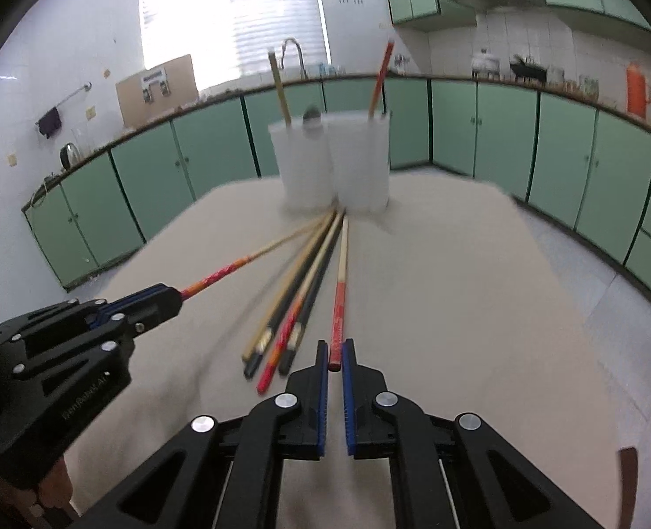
Depth check: is the spot at [285, 242] in front of the spot at [473, 174] from the camera's point of view?
yes
what depth is the spot at [395, 196] at
[mm] Number only.
370
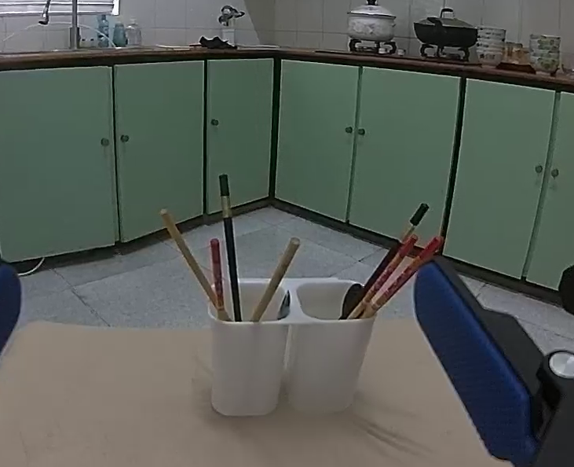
Depth check: is the spot at [194, 281] in front of the spot at [74, 455] from the camera's point of view?
no
what depth is the spot at [45, 82] at
[mm] Number only.
1404
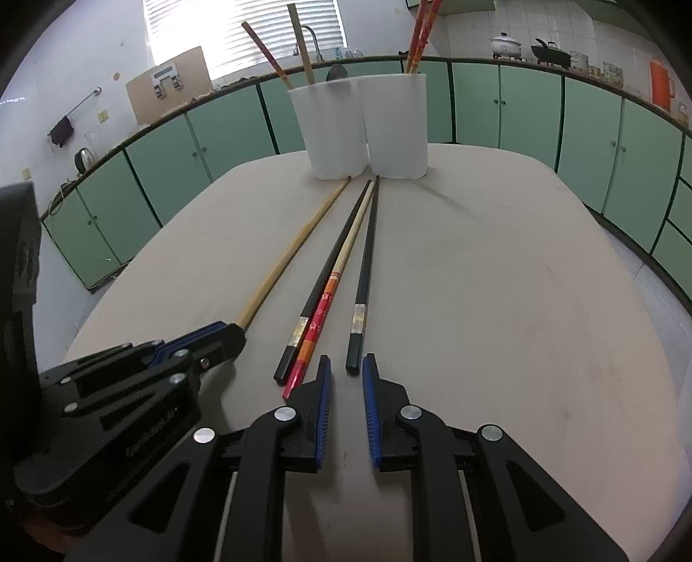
Depth check: is the spot at [179, 394] in front of the spot at [216, 87] from the camera's point of view?
yes
what depth is the spot at [344, 146] at
[mm] Number only.
267
